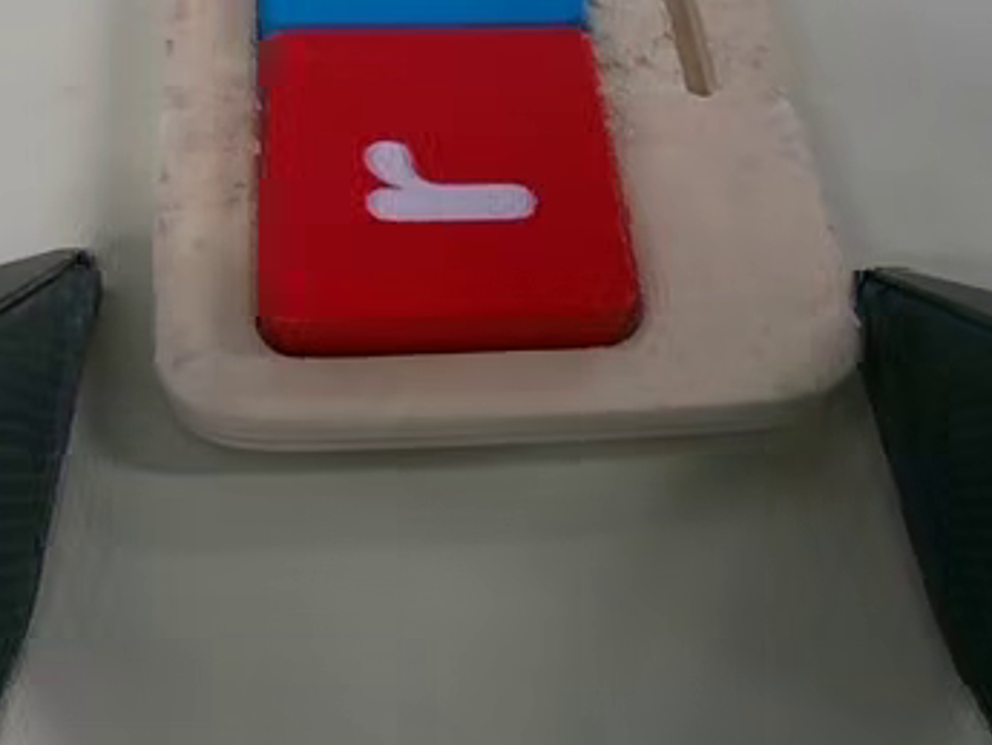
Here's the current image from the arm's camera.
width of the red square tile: 3.0 cm.
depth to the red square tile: 9.5 cm.
